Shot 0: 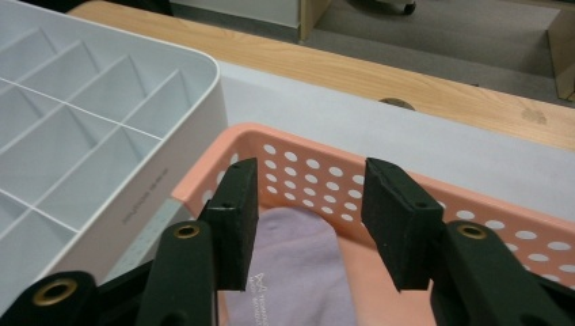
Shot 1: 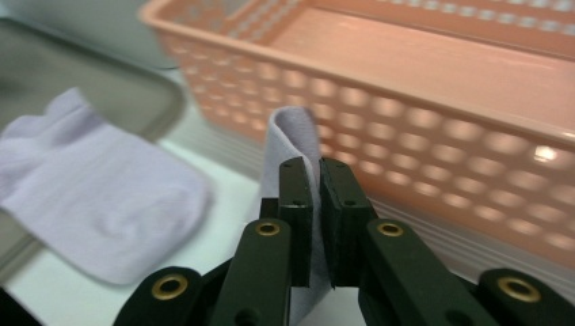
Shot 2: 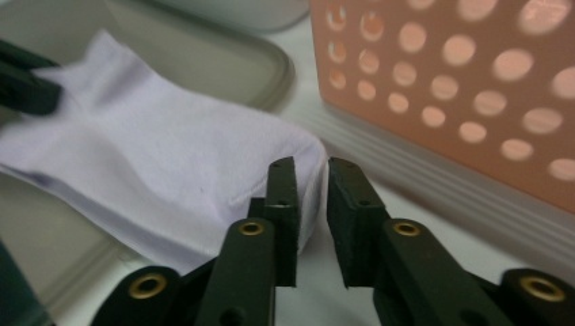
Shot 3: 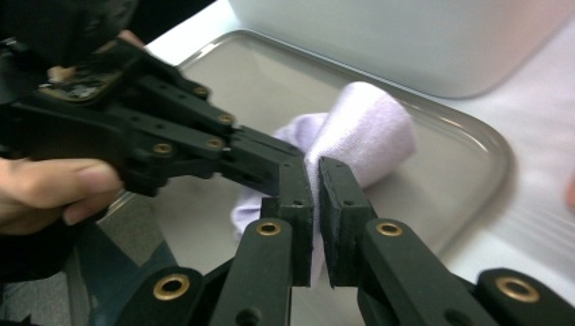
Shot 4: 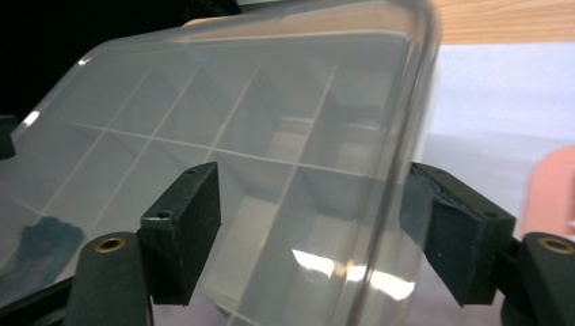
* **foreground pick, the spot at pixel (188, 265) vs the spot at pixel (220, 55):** The spot at pixel (188, 265)
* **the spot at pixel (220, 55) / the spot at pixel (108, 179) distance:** 12.7 cm
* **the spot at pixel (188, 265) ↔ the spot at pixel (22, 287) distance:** 19.1 cm
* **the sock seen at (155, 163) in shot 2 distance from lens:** 13.1 cm
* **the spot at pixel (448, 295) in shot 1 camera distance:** 5.0 cm
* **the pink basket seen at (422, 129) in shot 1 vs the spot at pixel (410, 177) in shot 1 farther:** The spot at pixel (410, 177) in shot 1
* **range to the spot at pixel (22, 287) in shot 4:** 18.7 cm
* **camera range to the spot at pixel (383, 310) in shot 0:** 19.5 cm
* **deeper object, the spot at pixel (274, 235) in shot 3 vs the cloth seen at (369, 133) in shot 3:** The cloth seen at (369, 133) in shot 3
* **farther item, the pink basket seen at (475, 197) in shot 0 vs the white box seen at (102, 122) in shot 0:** The white box
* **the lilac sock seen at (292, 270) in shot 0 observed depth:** 19.7 cm
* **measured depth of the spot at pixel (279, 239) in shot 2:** 7.3 cm
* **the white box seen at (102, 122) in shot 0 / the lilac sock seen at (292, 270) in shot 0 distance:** 19.0 cm
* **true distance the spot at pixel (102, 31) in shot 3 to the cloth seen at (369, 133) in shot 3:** 11.3 cm
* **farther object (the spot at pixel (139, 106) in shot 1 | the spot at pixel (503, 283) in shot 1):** The spot at pixel (139, 106) in shot 1
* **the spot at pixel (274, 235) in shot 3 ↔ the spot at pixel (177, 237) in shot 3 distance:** 13.5 cm
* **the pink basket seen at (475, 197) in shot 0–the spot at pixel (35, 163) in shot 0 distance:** 31.2 cm
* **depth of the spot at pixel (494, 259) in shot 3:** 12.1 cm
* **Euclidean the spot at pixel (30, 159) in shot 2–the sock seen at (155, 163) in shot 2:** 7.1 cm
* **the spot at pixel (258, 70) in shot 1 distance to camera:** 14.7 cm
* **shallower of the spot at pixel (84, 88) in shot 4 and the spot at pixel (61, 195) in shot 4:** The spot at pixel (61, 195) in shot 4
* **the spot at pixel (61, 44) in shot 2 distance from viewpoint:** 23.0 cm
